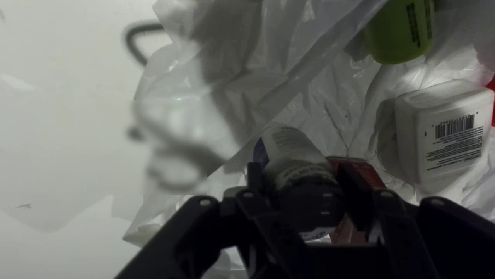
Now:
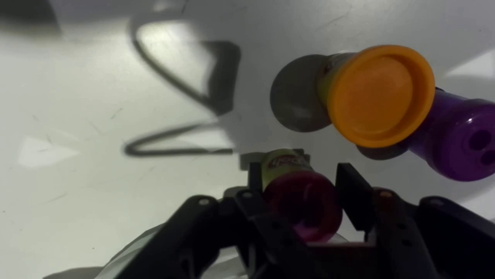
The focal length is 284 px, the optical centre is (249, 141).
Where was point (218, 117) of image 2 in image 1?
out of view
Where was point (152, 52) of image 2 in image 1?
out of view
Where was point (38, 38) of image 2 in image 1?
out of view
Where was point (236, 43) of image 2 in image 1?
out of view
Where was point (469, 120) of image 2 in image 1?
out of view
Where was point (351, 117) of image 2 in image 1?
out of view
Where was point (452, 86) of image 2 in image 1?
out of view
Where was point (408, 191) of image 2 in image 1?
out of view
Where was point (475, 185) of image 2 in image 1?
out of view
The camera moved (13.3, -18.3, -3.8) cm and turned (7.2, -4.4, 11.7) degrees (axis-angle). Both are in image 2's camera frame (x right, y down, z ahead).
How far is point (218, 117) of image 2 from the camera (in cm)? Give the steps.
Match in image 1: out of view, so can't triangulate
Depth ≈ 19.4 cm
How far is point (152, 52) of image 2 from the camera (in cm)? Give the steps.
Match in image 1: out of view, so can't triangulate
Depth ≈ 17.6 cm
